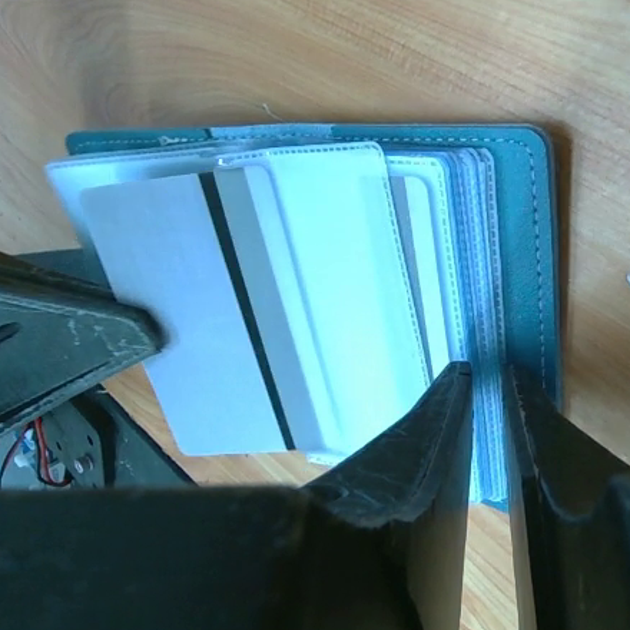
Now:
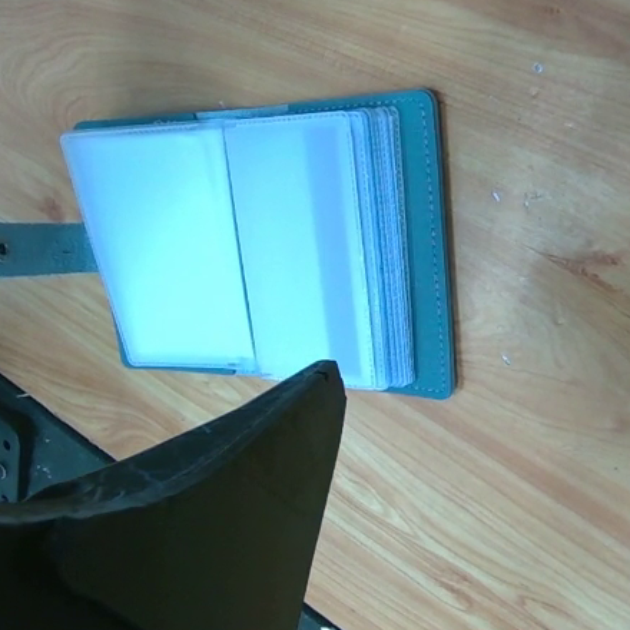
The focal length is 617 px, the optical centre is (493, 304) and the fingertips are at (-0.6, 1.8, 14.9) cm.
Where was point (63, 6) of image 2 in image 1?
out of view
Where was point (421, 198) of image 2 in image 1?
[526, 280]
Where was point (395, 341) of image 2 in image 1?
[489, 451]
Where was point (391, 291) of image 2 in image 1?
[484, 402]
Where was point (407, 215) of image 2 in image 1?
[505, 303]
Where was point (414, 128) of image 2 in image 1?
[517, 181]
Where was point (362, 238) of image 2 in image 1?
[446, 332]
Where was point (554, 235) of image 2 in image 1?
out of view
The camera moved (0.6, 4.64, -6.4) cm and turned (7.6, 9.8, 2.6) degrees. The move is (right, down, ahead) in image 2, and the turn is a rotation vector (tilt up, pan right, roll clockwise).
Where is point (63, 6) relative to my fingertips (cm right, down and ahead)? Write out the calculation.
Match in image 1: out of view, so can't triangulate
Estimated depth ≈ 25.6 cm
Right of the camera ≈ -18.1 cm
Down from the camera ≈ -12.6 cm
Offset = (right, down, depth) - fingertips = (-18.1, -12.6, 25.6) - (-0.6, 1.8, 14.9) = (-17.5, -14.4, 10.7) cm
Is that point where the fingertips would close? no
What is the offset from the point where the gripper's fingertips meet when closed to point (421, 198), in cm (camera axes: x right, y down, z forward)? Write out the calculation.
Match in image 1: (526, 280)
Lens distortion: small
Corrected for the turn = (526, 280) rotated by (-7.6, -9.8, -2.6) degrees = (421, 363)
Disparity in y = 363 - 198 = 165 px
Pixels from centre = 363 - 304 = 59 px
Depth = (focal length · move down - pixels from centre · move ahead) / disparity = (617 · 4.64 - 59 · (-6.4)) / 165 = (2862.88 - (-377.6)) / 165 = 3240.48 / 165 = 19.6 cm
Right of the camera = (x - centre x) · depth / focal length = (421 - 493) · 19.6 / 617 = -2.3 cm
Down from the camera = (y - centre y) · depth / focal length = (198 - 304) · 19.6 / 617 = -3.4 cm
Offset = (right, down, depth) - fingertips = (-2.3, -3.4, 19.6) - (-0.6, 1.8, 14.9) = (-1.7, -5.2, 4.7) cm
Is that point where the fingertips would close? no
